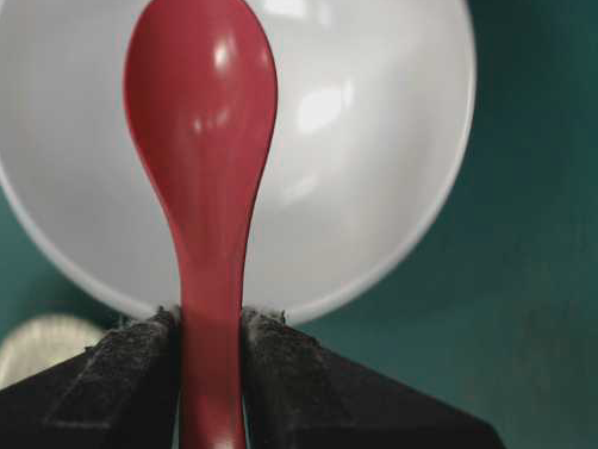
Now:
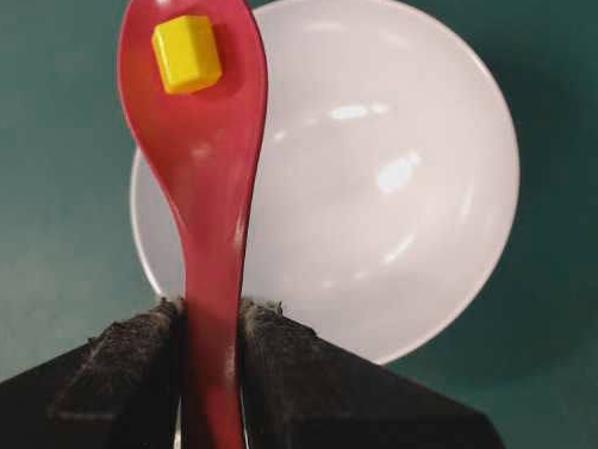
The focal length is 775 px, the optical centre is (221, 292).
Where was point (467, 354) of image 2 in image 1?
[363, 314]
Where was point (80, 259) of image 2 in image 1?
out of view
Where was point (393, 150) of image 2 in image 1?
[335, 64]
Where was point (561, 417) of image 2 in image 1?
[441, 396]
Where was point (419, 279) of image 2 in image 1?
[334, 239]
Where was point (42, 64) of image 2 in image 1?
out of view
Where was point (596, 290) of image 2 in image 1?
[512, 273]
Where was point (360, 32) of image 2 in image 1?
out of view
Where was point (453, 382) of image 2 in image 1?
[342, 341]
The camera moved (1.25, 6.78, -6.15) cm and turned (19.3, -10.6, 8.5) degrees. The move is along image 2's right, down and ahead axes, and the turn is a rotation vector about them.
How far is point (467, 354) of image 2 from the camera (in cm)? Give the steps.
Match in image 1: (363, 314)
Lens distortion: small
Corrected for the turn = (363, 314) rotated by (-19.3, 10.6, -8.5) degrees = (557, 561)
Disparity in y = 561 - 354 = 207 px
Pixels from centre = 561 - 292 = 269 px
Depth = (focal length · move down - pixels from centre · move ahead) / disparity = (775 · 6.78 - 269 · (-6.15)) / 207 = (5254.5 - (-1654.35)) / 207 = 6908.85 / 207 = 33.4 cm
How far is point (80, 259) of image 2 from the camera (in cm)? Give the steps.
Match in image 1: out of view, so can't triangulate
Depth ≈ 40.5 cm
